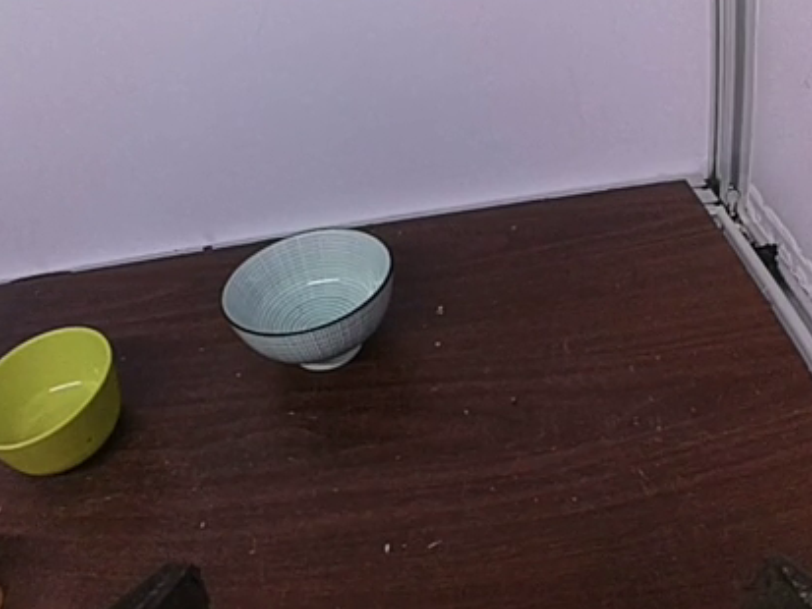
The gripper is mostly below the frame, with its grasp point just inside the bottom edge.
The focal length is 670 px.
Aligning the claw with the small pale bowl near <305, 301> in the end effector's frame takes 10.9 centimetres to the left and 12.4 centimetres down.
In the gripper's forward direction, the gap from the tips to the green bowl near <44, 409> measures 25.4 centimetres.
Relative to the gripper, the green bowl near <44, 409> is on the left.
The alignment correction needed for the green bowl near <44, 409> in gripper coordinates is 29.6 centimetres to the left and 17.5 centimetres down.
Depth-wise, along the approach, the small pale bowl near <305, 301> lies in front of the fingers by 33.1 centimetres.
